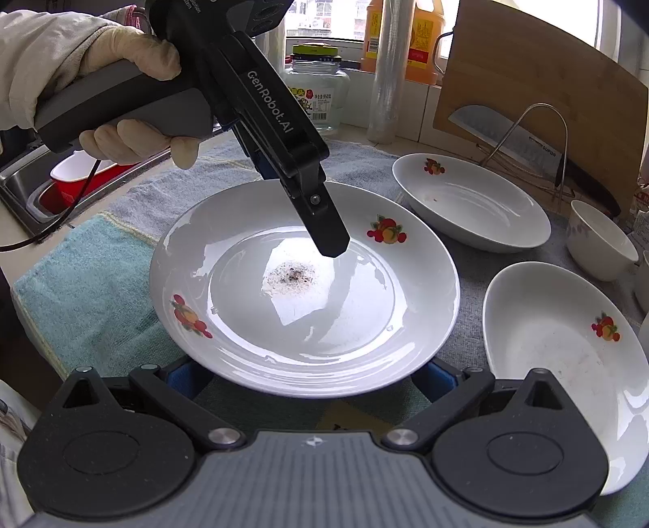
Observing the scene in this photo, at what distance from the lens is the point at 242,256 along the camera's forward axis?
0.619ft

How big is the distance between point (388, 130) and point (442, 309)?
0.39m

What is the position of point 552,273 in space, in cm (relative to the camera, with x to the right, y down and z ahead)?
(19.4, -0.5, 18.9)

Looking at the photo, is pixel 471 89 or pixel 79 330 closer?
pixel 79 330

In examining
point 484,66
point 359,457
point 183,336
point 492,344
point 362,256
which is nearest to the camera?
point 359,457

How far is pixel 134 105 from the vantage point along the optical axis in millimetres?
128

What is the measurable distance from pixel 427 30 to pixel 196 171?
43.2 cm

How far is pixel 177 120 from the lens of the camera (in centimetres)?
14.3

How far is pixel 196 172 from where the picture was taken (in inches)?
12.83

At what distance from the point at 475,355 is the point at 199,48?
231 millimetres

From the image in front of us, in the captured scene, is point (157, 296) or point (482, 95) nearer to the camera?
point (157, 296)

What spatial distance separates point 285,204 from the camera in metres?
0.21

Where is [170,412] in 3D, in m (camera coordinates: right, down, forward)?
(-0.035, 0.032, 0.063)

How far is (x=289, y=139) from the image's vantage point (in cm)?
10.5

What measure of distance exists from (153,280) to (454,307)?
14.5 cm

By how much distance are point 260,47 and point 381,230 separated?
1.455 feet

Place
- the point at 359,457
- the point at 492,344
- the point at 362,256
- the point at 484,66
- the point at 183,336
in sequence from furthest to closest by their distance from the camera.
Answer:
1. the point at 484,66
2. the point at 362,256
3. the point at 492,344
4. the point at 183,336
5. the point at 359,457

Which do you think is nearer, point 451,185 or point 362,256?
point 362,256

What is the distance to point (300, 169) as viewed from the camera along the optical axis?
0.361 ft

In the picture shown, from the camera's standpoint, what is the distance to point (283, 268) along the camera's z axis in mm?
188

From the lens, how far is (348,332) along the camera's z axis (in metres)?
0.16

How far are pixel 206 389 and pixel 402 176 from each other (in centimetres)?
27.0

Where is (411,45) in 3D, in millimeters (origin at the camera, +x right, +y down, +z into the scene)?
(163, -390, 374)
